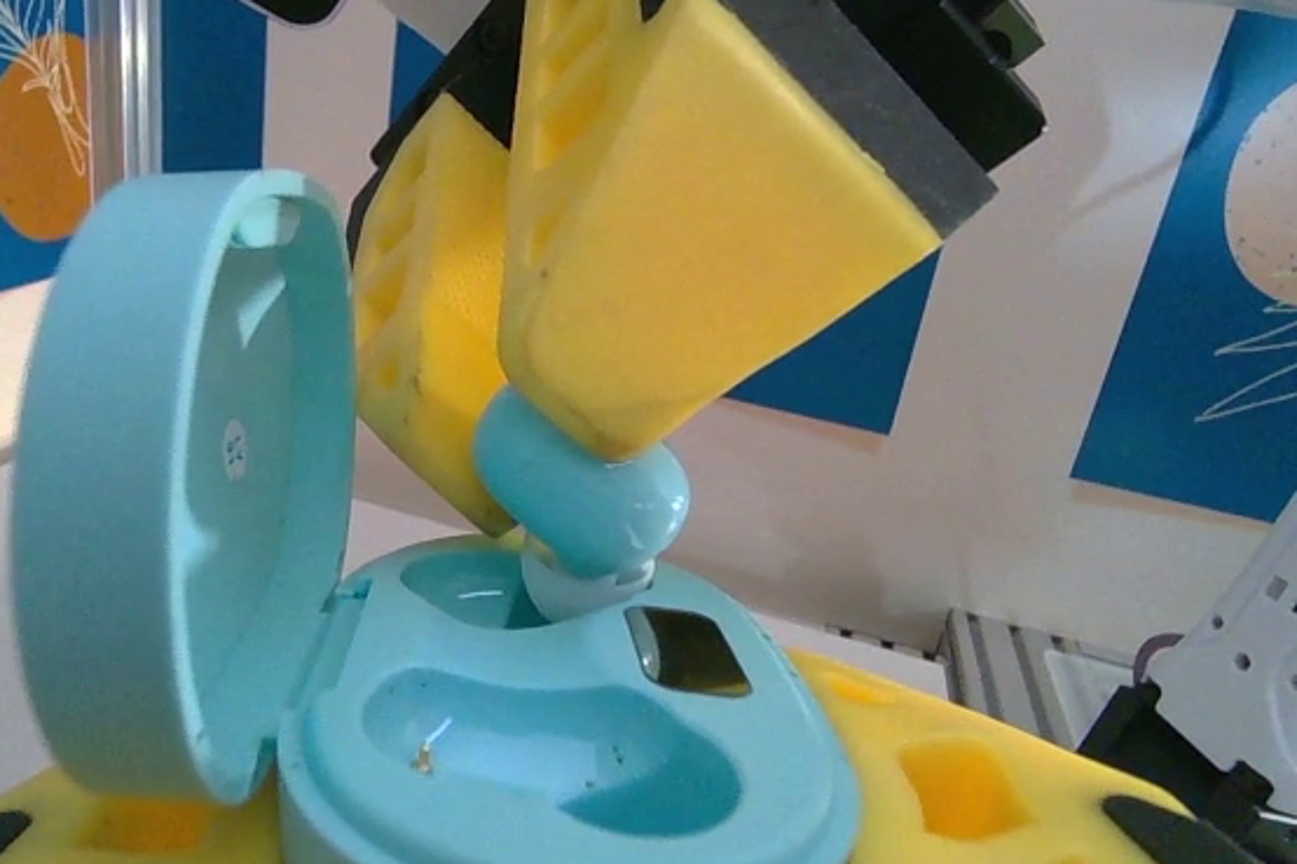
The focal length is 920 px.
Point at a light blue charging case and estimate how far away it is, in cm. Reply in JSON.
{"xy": [633, 762], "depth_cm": 7.3}
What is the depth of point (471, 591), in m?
0.092
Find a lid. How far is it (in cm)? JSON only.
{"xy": [186, 359], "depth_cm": 5.7}
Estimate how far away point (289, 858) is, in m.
0.062
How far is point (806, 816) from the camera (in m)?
0.063
